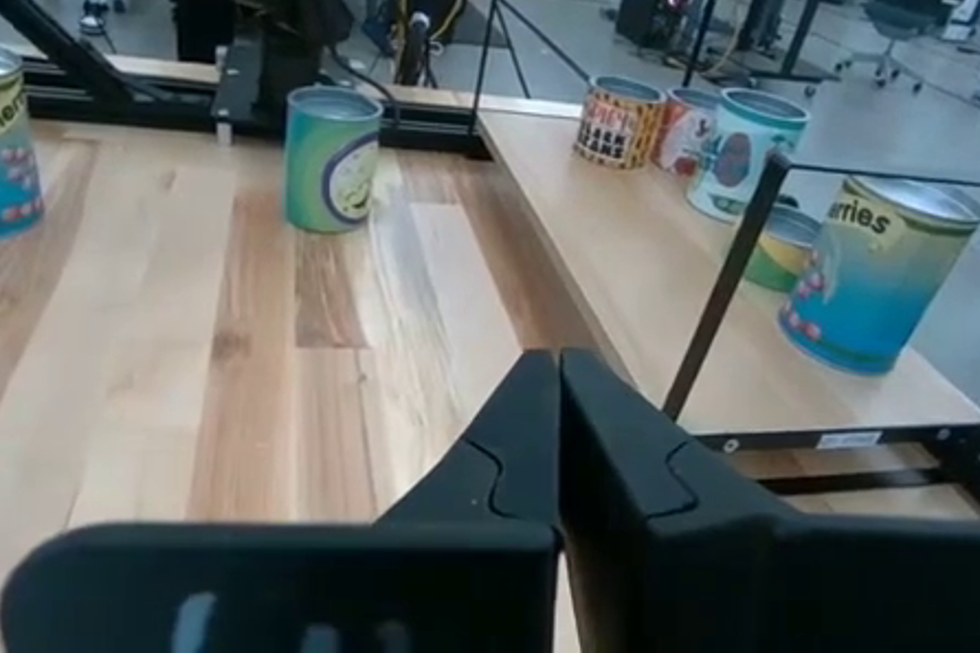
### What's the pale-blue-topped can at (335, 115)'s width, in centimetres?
For the pale-blue-topped can at (335, 115), the width is 6.0 centimetres.

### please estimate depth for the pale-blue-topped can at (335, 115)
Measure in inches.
Relative to the camera, the pale-blue-topped can at (335, 115) sits at a depth of 19.3 inches.

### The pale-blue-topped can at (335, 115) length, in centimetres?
Physically, the pale-blue-topped can at (335, 115) is about 10.5 centimetres in length.

